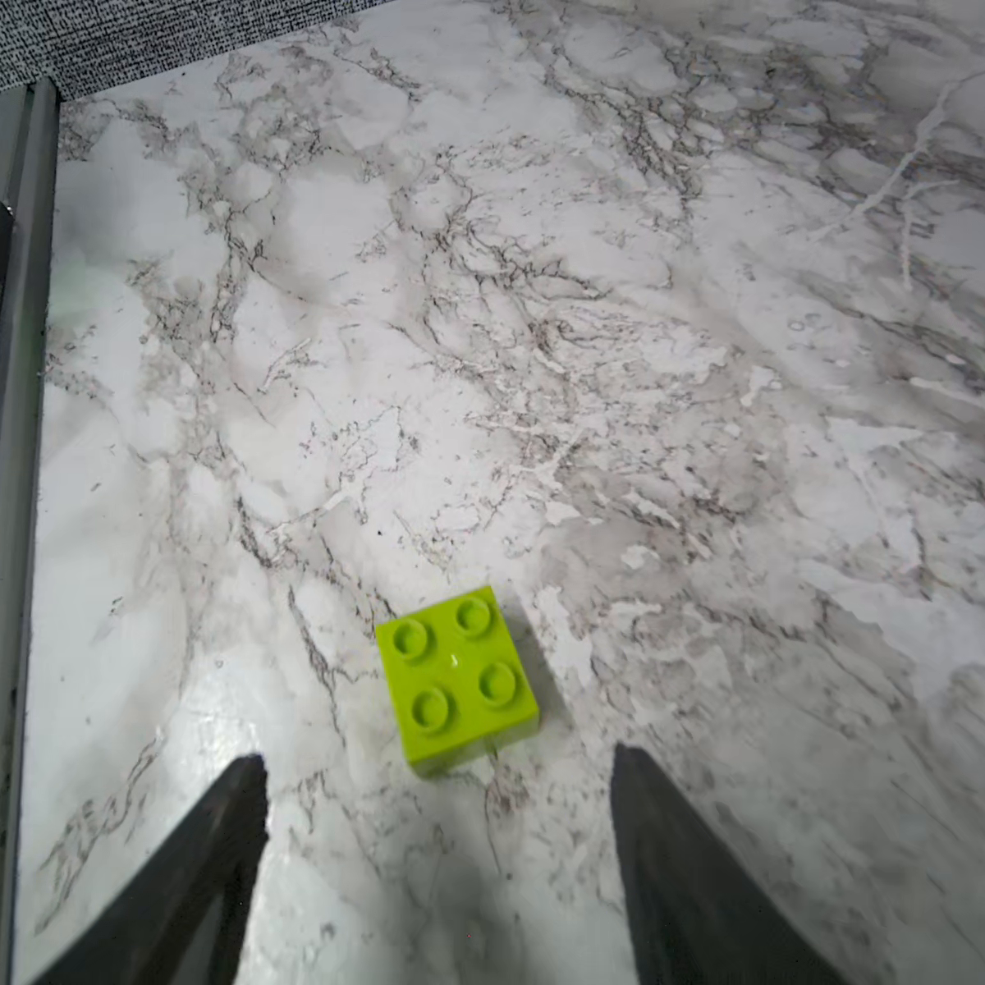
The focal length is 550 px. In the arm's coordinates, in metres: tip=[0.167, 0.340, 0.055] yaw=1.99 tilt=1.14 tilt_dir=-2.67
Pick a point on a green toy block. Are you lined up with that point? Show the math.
Green toy block: pixel (461, 692)
Spot straight below the gripper: (460, 833)
Gap right in the image ≈ 0.002 m
Gap up in the image ≈ 0.025 m
Image right, in the arm's axes = (cos(yaw), sin(yaw)) = (cos(1.99), sin(1.99)) = (-0.407, 0.913)
Image up, in the arm's axes = (-sin(yaw), cos(yaw)) = (-0.913, -0.407)
Move = gap right · image right + gap up · image up = 0.002 · (-0.407, 0.913) + 0.025 · (-0.913, -0.407) = (-0.024, -0.008) m
Goal = tip + move = (0.167, 0.340) + (-0.024, -0.008) = (0.143, 0.332) m
Length of the move = √((-0.024)² + (-0.008)²) = 0.025 m
Lined up (within 0.02 m)? 0.025 ≥ 0.02, so no
